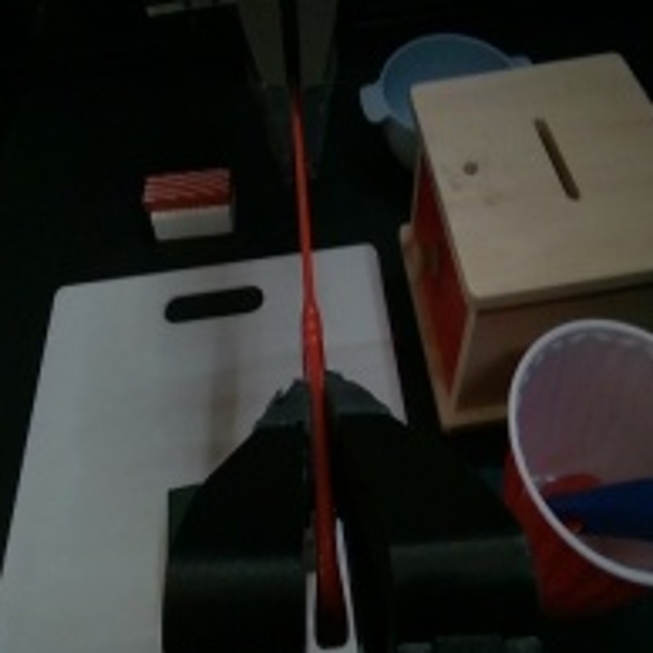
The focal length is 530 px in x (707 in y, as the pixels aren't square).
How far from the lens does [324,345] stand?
37.8 centimetres

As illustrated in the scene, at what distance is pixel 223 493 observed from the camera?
0.282 feet

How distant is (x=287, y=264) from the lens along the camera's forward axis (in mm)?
414

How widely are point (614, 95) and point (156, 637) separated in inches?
14.60

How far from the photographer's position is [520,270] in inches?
10.94

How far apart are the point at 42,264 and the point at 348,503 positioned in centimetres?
40.1

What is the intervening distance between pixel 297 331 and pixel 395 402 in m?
0.08

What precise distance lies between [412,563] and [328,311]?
1.059 ft

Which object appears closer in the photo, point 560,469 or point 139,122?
point 560,469

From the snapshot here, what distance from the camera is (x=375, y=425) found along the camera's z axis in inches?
4.22

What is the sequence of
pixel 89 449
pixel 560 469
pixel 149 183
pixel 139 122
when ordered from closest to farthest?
1. pixel 560 469
2. pixel 89 449
3. pixel 149 183
4. pixel 139 122

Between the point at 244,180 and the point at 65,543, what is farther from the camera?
the point at 244,180

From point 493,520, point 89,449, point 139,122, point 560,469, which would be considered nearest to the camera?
point 493,520

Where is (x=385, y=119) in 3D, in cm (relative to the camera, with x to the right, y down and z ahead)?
(4.7, -12.6, 43.5)

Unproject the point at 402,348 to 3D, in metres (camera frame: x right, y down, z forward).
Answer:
(0.053, 0.012, 0.377)

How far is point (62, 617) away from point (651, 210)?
1.218 feet

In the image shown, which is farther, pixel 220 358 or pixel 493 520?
pixel 220 358

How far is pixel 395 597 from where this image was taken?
0.235 ft

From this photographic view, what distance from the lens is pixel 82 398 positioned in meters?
0.36

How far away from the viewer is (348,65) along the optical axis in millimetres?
542

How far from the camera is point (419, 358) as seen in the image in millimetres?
373

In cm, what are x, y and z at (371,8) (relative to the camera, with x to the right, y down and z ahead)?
(5.0, -26.4, 58.9)

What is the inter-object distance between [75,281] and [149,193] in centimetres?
7.9
